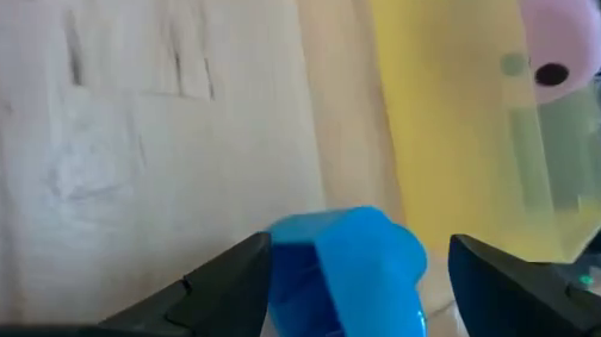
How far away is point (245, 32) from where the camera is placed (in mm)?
137

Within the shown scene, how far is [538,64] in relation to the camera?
0.216m

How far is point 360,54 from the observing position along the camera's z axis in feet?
0.605

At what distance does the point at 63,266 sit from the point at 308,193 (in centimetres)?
8.0

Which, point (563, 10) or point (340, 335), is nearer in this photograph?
point (340, 335)

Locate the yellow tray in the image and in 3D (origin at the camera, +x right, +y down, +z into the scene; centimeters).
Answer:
(481, 123), at (7.4, -1.9, 15.5)

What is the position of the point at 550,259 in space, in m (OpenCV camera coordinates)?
(0.094, 0.034, 0.138)

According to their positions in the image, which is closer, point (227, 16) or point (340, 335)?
point (340, 335)

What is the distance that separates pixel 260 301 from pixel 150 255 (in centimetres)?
3.2

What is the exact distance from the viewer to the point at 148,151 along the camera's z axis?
106 mm

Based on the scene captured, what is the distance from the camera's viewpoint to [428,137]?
175 millimetres

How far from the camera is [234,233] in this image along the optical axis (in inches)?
4.73

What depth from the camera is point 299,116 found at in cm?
14.9

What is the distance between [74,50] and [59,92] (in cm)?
1.2

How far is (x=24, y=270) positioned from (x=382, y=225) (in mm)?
93

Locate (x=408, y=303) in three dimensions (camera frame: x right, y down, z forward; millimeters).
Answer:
(35, 43, 121)

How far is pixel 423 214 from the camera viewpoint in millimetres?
179

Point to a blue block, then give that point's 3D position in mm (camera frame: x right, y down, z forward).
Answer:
(349, 288), at (14, 34, 108)
